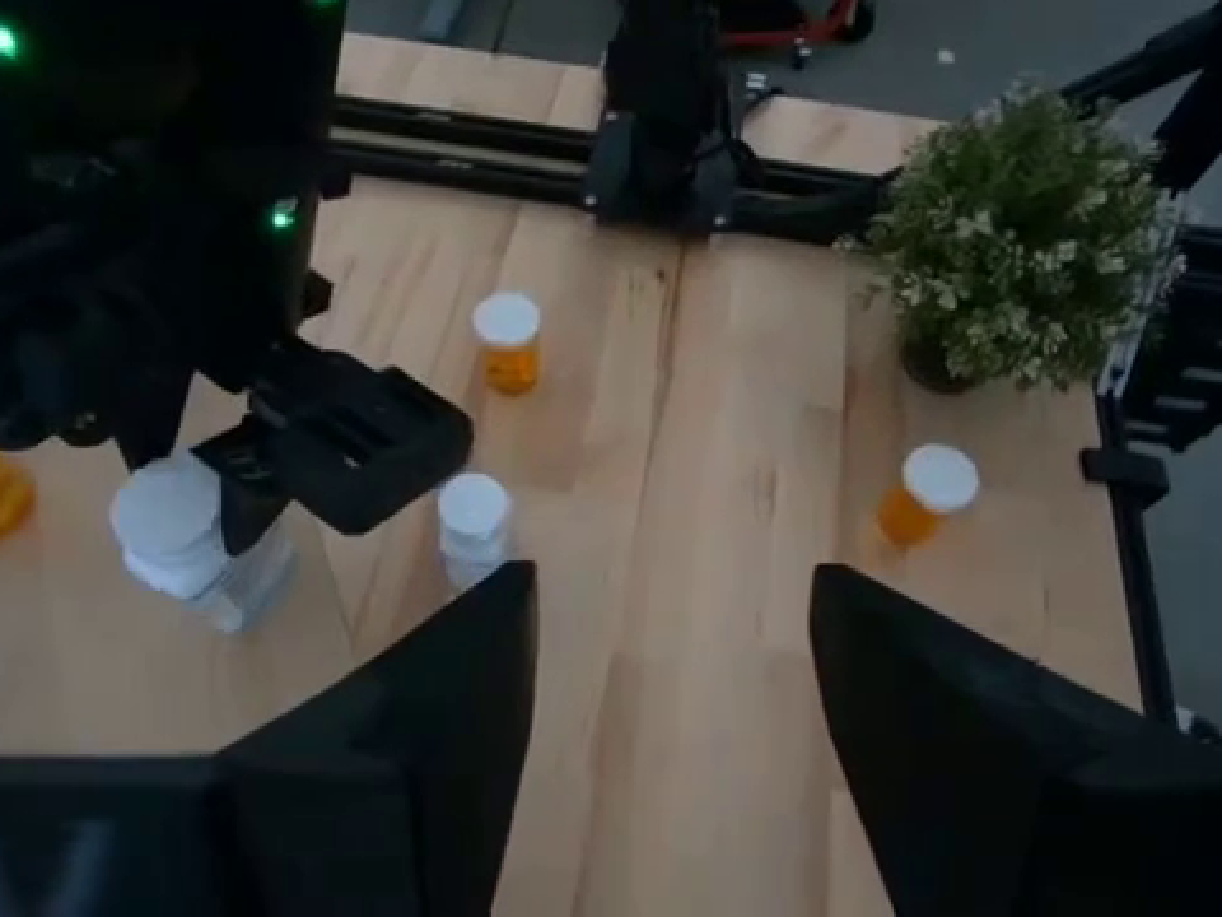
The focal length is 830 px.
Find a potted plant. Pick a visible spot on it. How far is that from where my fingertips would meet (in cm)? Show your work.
Where the fingertips would meet: pixel (690, 609), depth: about 11.0 cm
Potted plant: pixel (1027, 230), depth: about 48.3 cm
Forward = object depth - fingertip depth = 48.3 - 11.0 = 37.3 cm
Right of the fingertips: about 23.4 cm
Down from the fingertips: about -15.8 cm
Straight-line distance = sqrt(forward^2 + right^2 + down^2) = sqrt(37.3^2 + 23.4^2 + (-15.8)^2) = 46.8 cm
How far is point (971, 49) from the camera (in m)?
2.188
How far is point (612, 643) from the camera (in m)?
0.519
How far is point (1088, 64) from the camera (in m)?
2.180
